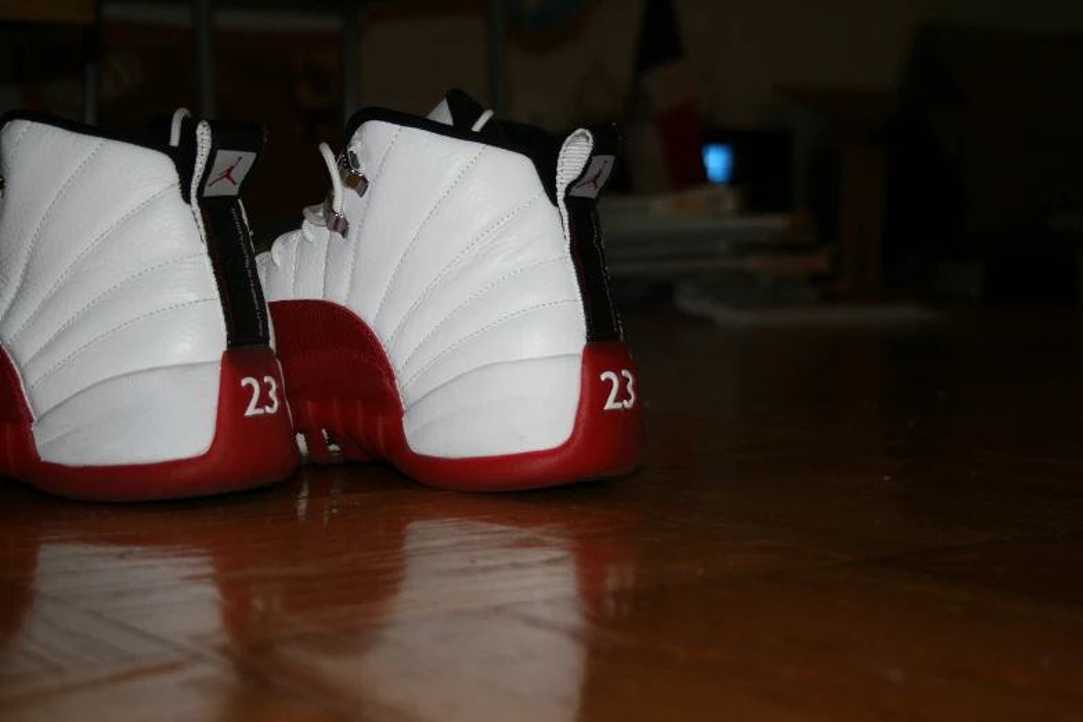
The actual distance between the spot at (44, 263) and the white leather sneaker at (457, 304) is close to 17.5 cm.
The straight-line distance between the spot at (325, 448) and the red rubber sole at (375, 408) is 5.3 cm.
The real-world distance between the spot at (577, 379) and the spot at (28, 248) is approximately 24.1 cm.
